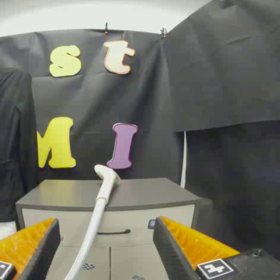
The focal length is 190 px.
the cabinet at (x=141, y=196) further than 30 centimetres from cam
Yep.

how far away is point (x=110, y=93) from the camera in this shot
Approx. 107.4 centimetres.

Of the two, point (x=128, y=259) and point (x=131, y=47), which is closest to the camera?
Point (x=128, y=259).

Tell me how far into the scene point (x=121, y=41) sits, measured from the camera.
Approx. 108.5 centimetres.

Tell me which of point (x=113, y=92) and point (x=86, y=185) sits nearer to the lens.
Point (x=86, y=185).

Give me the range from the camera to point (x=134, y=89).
Approx. 111.8 centimetres.

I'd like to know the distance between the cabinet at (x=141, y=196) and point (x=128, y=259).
Approx. 22.8 centimetres.

